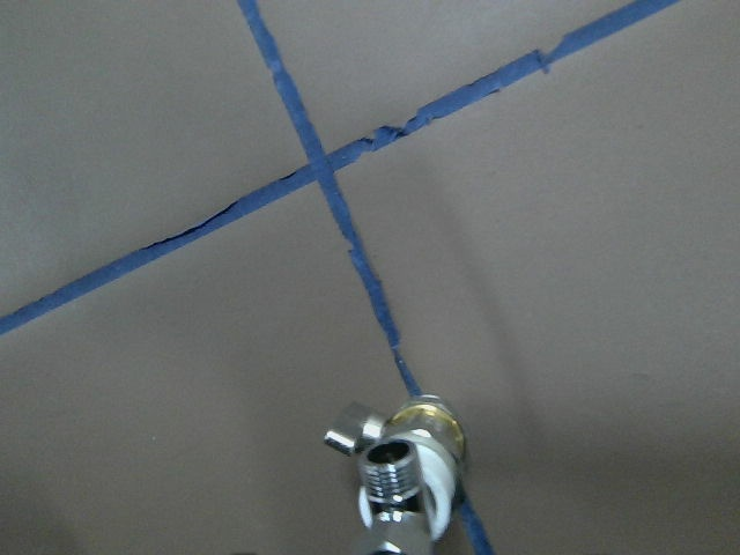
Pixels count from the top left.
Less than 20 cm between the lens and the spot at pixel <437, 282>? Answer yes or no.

No

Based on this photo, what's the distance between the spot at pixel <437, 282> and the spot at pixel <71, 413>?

About 23.6 cm

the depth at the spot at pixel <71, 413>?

About 32.4 cm

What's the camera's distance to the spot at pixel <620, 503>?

About 27.0 cm

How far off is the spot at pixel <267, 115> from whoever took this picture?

About 29.7 cm

